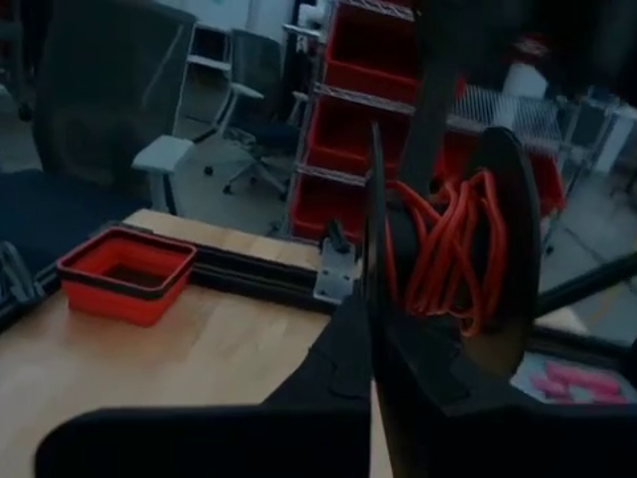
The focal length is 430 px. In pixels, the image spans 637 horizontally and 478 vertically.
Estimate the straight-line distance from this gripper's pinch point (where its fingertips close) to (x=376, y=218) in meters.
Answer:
0.03

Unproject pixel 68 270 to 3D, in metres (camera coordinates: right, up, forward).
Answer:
(-0.251, -0.032, 0.439)

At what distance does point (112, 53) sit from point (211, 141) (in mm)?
2496

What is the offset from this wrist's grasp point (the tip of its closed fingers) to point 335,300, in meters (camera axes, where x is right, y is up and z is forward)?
(0.007, -0.058, 0.436)

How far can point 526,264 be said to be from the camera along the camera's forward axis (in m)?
0.10

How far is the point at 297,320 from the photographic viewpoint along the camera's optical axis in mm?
528

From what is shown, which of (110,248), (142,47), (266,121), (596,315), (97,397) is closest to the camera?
(97,397)

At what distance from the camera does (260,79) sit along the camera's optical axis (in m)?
3.18

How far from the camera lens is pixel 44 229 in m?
1.08

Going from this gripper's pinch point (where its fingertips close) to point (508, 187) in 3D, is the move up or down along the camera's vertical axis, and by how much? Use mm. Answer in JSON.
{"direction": "up", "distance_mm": 34}

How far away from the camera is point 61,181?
54.18 inches

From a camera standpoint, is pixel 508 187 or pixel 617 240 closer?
pixel 508 187

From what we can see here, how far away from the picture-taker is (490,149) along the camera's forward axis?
126 millimetres

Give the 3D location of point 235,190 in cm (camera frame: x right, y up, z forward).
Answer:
(-59.7, 35.0, 314.7)

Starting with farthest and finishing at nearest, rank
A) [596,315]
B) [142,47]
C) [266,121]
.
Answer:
[266,121] > [596,315] > [142,47]

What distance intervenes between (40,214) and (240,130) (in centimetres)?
201.9

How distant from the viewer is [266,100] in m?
3.12

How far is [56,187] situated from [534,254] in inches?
58.50

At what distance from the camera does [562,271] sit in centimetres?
298.3

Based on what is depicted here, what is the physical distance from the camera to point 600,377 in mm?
509

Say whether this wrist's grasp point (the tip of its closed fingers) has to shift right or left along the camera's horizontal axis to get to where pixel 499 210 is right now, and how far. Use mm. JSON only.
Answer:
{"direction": "right", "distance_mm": 35}

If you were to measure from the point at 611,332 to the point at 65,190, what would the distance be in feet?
8.88

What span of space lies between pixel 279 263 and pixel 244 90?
2.62m

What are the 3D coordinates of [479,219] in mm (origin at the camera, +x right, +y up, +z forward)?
(45, 5, 118)

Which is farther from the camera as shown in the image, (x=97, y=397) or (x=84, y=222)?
(x=84, y=222)

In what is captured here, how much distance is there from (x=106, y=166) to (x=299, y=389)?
1.52 m
